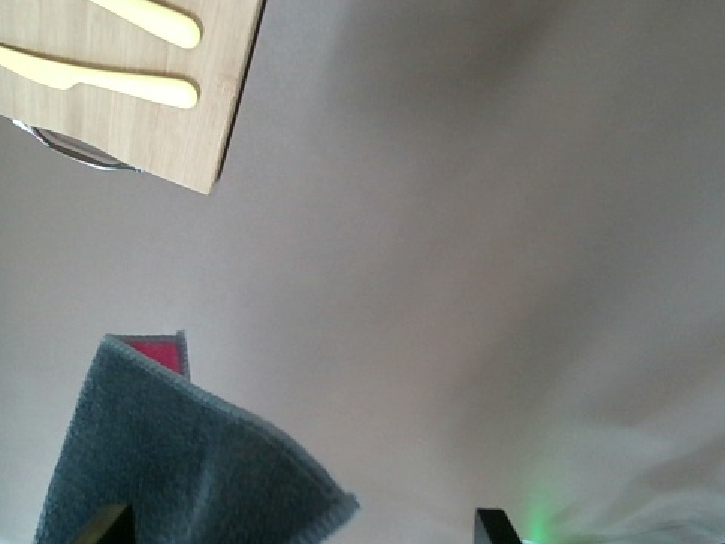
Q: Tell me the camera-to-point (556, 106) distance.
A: 16.9 inches.
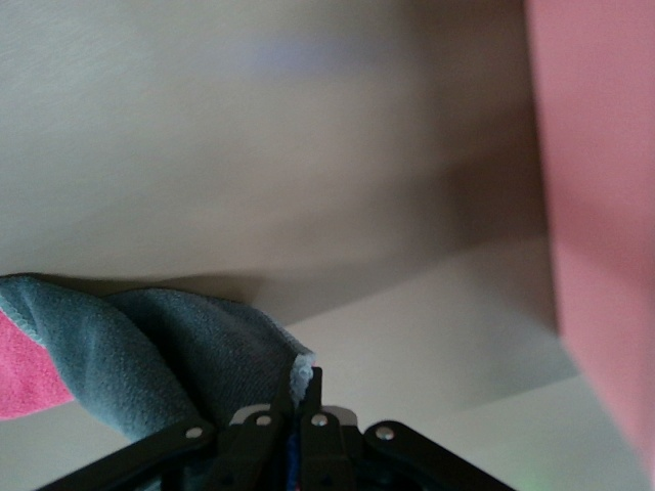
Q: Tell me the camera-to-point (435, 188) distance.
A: 8.6 inches.
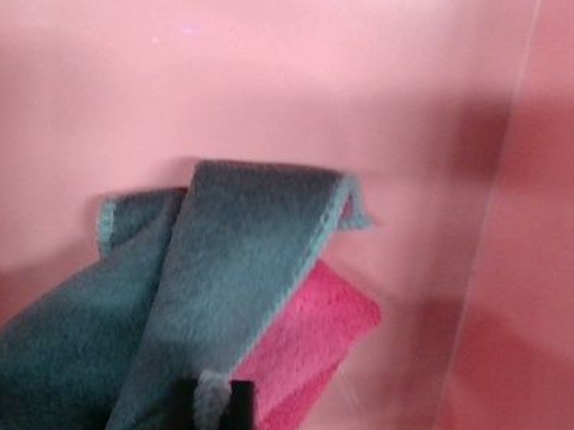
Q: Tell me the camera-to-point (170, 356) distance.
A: 6.2 inches.
